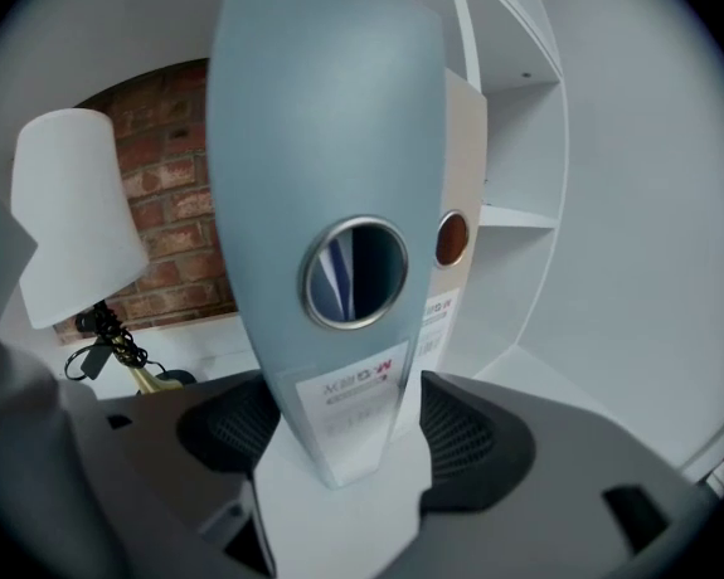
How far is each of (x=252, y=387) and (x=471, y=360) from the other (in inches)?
13.99

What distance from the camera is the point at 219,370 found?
27.5 centimetres

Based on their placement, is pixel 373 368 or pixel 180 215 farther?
pixel 180 215

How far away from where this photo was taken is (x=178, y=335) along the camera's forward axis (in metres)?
0.253

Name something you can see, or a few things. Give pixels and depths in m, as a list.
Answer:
- tan binder [457, 208]: 0.083 m

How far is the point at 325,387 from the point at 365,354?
20mm

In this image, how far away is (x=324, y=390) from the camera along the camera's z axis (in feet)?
0.218

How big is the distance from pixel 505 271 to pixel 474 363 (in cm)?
18.4

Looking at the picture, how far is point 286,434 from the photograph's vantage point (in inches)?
8.05

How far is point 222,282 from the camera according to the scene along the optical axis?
0.328 m

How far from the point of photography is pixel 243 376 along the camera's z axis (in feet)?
0.220

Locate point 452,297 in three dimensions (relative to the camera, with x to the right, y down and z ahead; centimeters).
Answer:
(5.6, 0.5, 11.3)

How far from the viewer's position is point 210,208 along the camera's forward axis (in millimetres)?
265

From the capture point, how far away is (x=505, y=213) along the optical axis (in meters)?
0.137

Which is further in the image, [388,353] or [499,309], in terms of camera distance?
[499,309]

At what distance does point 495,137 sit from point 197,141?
53.9 centimetres

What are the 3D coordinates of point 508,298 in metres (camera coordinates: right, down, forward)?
(0.290, 0.022, 0.331)

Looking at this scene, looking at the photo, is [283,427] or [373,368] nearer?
[373,368]
